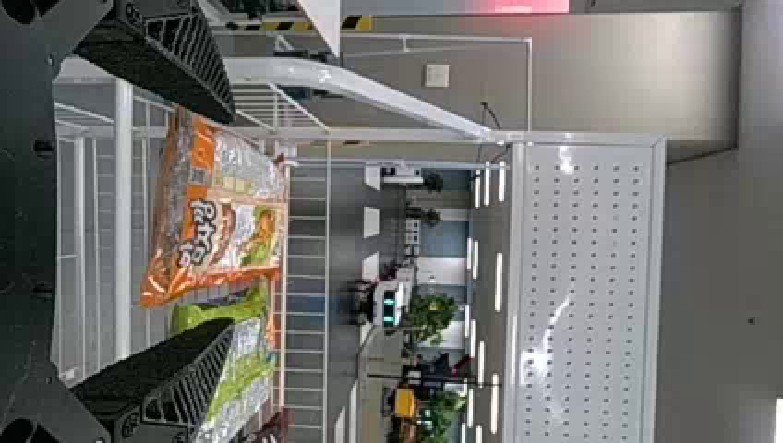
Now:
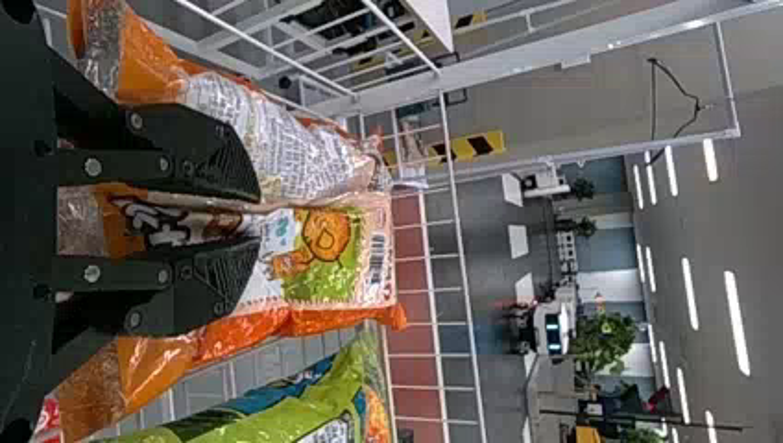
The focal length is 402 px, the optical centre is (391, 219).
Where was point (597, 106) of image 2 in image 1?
hidden
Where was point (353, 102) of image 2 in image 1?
[272, 132]
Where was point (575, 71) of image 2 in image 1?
[435, 90]
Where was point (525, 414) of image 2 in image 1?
[355, 378]
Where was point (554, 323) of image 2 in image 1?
[391, 299]
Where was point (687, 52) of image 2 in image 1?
[512, 100]
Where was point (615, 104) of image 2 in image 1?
hidden
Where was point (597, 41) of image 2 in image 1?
[412, 140]
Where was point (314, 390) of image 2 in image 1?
[239, 306]
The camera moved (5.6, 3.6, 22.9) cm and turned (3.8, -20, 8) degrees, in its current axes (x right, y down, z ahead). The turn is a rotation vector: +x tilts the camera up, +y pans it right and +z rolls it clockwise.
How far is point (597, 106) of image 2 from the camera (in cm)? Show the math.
In image 1: hidden, so can't triangulate
Estimated depth ≈ 175.0 cm
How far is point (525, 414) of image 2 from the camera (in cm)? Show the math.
In image 1: (355, 378)
Lens distortion: small
With the camera's turn undone = (355, 378) rotated by (-3.8, 20, -8) degrees = (525, 411)
Shift in y = 411 - 414 = -3 px, too small to triangulate
Estimated depth ≈ 592.4 cm
